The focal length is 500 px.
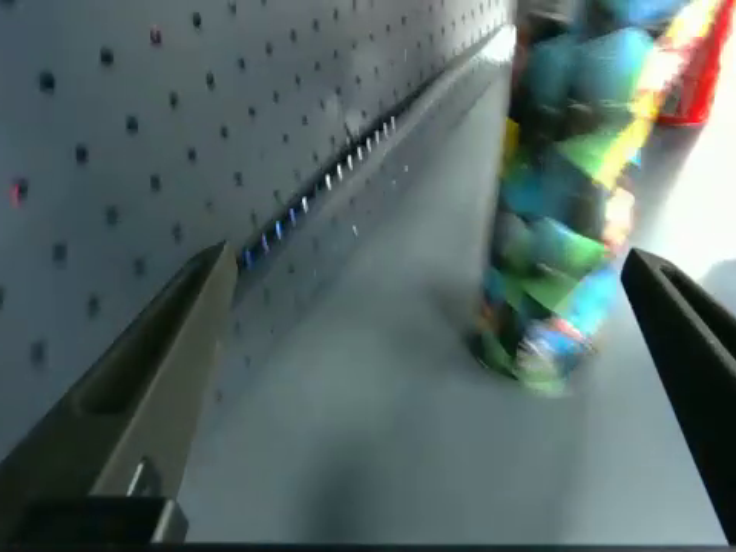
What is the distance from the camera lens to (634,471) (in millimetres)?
223

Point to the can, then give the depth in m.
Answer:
[565, 230], 0.196 m

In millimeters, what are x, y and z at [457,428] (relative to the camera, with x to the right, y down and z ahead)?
(45, 77, 249)

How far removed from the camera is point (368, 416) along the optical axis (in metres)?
0.259

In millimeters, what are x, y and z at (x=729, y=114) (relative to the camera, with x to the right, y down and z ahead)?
(383, -172, 510)

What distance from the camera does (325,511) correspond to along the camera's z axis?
222mm

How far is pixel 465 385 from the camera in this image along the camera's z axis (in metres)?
0.270

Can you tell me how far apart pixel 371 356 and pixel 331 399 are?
0.119ft

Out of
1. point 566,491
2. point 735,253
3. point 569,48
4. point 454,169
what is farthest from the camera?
point 454,169

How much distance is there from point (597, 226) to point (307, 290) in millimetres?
179

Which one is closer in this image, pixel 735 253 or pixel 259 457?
pixel 259 457

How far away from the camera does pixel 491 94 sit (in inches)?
23.65

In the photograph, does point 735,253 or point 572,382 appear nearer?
point 572,382

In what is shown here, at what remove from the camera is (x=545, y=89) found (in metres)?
0.170

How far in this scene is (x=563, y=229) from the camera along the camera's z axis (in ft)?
0.643

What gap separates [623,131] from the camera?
0.168 meters

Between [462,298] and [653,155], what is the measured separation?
27.1cm

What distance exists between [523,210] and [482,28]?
44.0 centimetres
